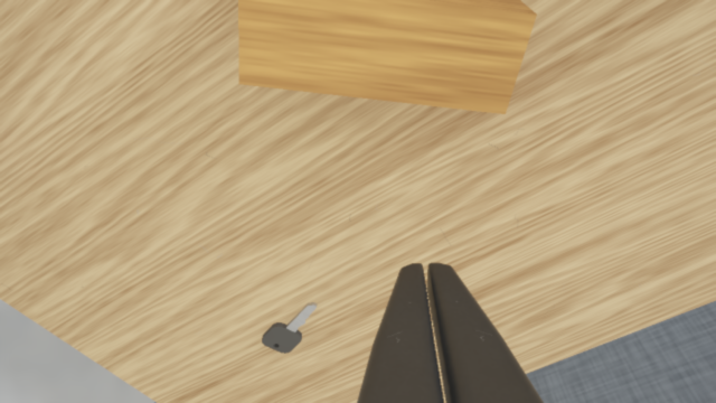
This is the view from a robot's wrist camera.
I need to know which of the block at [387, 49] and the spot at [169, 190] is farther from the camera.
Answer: the spot at [169, 190]
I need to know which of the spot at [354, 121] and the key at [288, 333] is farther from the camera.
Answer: the key at [288, 333]
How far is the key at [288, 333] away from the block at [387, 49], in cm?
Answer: around 21.3 centimetres
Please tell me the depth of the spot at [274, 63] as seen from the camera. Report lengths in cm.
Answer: around 19.1 centimetres
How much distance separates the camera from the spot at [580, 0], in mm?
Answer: around 222 millimetres
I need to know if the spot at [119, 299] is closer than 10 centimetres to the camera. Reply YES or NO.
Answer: NO
